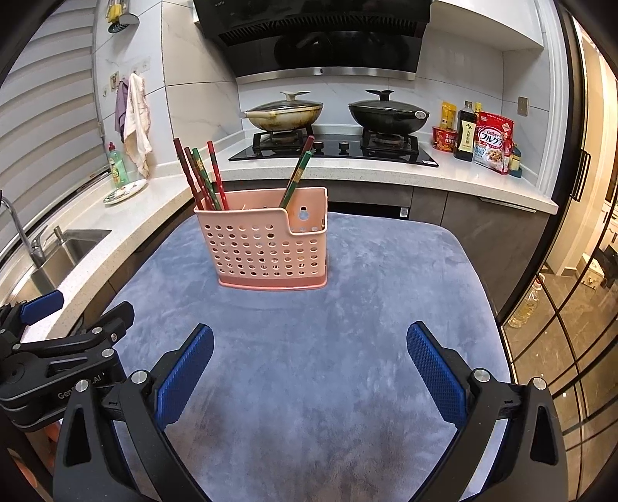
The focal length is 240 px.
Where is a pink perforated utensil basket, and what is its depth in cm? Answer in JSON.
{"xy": [265, 246], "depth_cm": 32.8}
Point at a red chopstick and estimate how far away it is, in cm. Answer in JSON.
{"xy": [177, 141], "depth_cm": 25.1}
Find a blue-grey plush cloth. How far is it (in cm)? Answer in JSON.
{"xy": [309, 401], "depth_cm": 24.1}
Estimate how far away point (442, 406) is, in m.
0.070
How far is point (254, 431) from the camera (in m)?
0.211
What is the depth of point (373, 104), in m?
0.703
